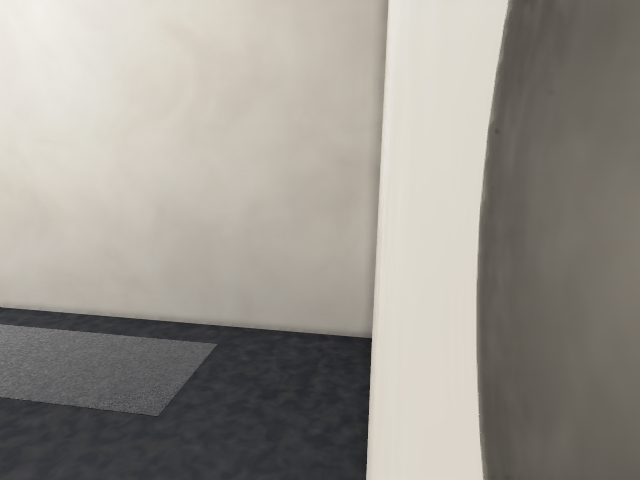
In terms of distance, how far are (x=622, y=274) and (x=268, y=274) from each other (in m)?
1.403

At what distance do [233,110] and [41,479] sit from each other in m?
1.164

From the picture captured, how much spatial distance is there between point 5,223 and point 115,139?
65.8cm

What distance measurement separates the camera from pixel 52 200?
1.564 m

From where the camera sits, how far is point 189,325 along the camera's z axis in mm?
1582

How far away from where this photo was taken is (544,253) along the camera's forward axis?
0.635 feet

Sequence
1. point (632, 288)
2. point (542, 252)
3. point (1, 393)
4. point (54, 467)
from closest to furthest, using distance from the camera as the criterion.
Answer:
1. point (632, 288)
2. point (542, 252)
3. point (54, 467)
4. point (1, 393)

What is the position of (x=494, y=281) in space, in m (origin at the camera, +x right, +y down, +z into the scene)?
(0.124, 0.029, 0.271)

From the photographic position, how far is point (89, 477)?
33.72 inches

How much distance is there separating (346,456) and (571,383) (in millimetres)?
892

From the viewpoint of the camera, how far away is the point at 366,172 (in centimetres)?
134.8

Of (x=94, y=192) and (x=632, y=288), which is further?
(x=94, y=192)

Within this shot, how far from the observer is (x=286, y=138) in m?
1.362

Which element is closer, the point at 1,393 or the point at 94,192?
the point at 1,393

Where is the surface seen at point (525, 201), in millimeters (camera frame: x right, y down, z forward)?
(119, -22, 221)

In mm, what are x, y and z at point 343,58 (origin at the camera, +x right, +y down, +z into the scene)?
(78, -604, 1273)

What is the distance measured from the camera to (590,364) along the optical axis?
149 millimetres

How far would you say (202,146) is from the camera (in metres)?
1.416

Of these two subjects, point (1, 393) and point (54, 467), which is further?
point (1, 393)

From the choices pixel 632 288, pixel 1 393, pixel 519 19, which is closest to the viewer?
pixel 632 288

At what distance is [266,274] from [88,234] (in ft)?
2.511

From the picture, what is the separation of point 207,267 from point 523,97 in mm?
1431

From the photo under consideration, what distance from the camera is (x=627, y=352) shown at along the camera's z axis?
128 millimetres
